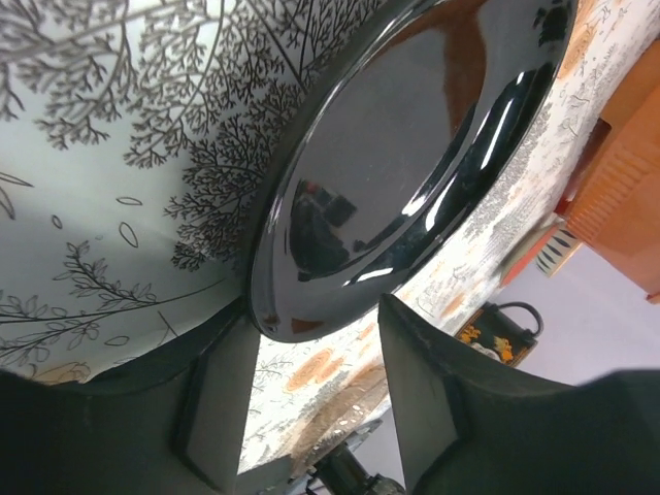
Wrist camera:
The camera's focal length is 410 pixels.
the depth at the surface at 225,311? Measure in centimeters. The depth is 11.8 cm.
Is the surface at 200,359 more in the foreground than the surface at 42,99? True or false? false
What's the extra depth of the surface at 581,161 beyond the surface at 104,23? Measure in centimeters. The surface at 581,161 sits 37.6 cm further back.
At what distance from the camera does the surface at 125,226 appear? Measure in centimeters. That's 9.1 cm.
